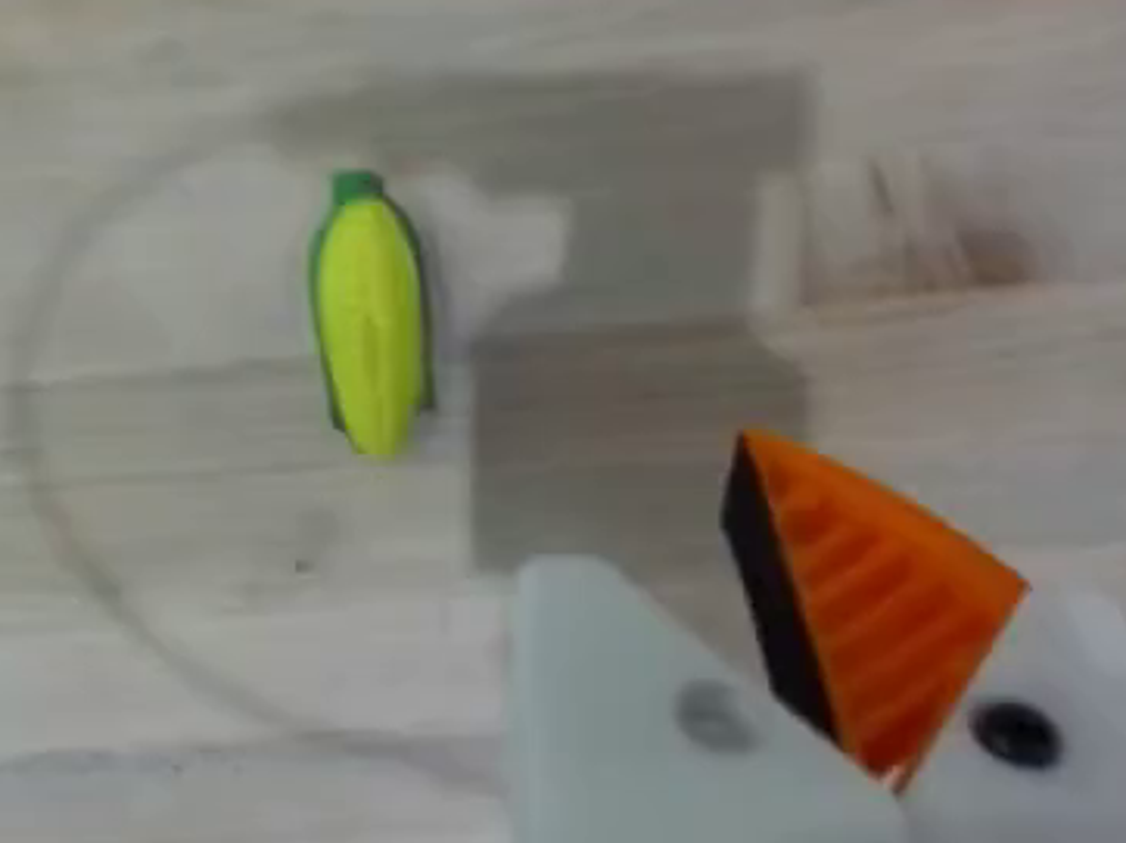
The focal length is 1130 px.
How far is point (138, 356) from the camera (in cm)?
40.5
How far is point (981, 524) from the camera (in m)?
0.39
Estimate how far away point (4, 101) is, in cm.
40.9
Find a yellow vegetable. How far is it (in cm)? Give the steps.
Pixel: (368, 312)
Opposite edges: (364, 171), (376, 454)
Size in the image = sqrt((376 - 364)**2 + (454 - 171)**2) = 283 px
True size ~ 9.0 cm
Distance = focal length * true size / size in the image = 1130 * 9.0 / 283 = 35.9 cm
